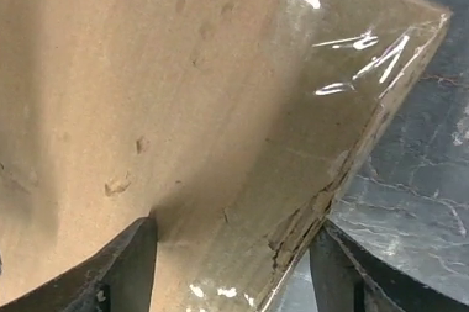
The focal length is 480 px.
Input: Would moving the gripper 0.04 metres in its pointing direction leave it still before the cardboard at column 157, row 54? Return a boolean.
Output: false
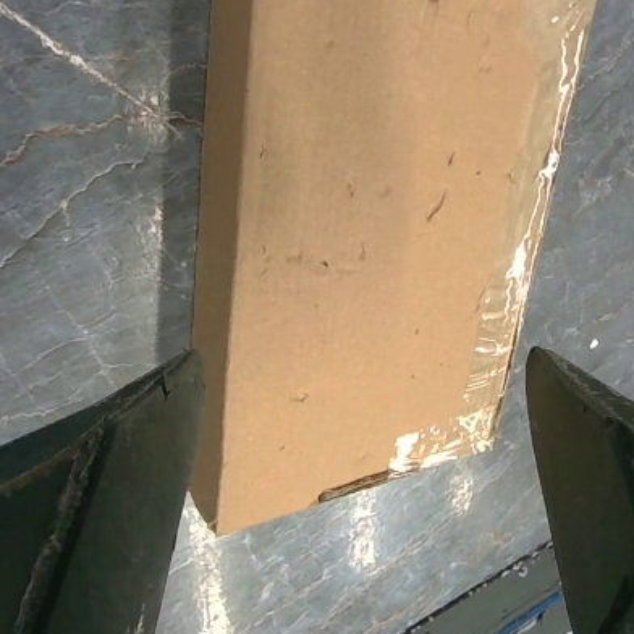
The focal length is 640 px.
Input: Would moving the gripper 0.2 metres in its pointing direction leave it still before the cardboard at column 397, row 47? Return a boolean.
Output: false
